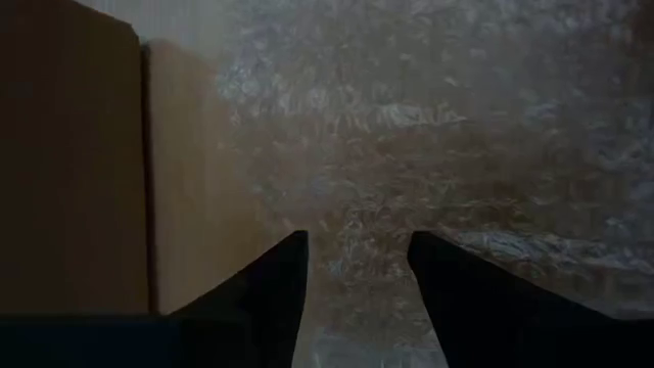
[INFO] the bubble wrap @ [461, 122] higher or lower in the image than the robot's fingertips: higher
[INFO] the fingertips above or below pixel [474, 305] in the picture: above
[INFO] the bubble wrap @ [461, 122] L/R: right
